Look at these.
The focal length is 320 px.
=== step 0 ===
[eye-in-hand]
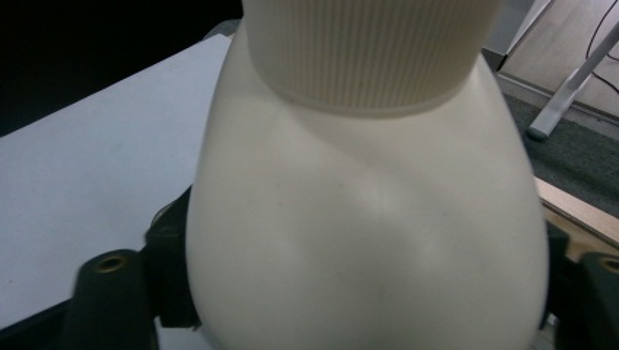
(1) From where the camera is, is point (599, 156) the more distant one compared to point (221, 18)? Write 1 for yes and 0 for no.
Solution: 0
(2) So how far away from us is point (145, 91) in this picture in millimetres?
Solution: Approximately 332 mm
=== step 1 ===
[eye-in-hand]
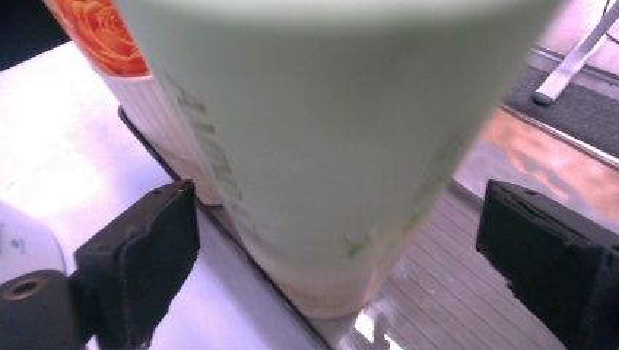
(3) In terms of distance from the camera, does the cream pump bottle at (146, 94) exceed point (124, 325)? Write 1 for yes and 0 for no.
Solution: 1
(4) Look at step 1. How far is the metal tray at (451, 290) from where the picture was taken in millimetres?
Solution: Approximately 191 mm
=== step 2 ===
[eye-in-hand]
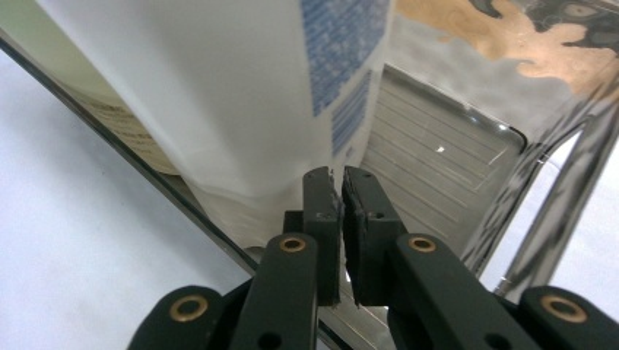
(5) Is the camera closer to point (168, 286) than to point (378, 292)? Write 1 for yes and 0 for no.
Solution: 0
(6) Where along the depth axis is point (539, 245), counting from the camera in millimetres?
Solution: Approximately 84 mm
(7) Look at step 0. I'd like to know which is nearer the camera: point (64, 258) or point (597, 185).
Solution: Point (64, 258)
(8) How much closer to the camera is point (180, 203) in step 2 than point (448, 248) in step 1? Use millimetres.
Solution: 35 mm
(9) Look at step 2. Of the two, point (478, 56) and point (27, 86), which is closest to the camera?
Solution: Point (478, 56)
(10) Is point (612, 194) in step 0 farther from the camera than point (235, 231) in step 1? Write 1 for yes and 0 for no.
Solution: 1
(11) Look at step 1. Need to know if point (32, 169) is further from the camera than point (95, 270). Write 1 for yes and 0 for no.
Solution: 1
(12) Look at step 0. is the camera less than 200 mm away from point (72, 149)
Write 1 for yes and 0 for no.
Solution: 0
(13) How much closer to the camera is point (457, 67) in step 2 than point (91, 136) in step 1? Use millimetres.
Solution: 93 mm
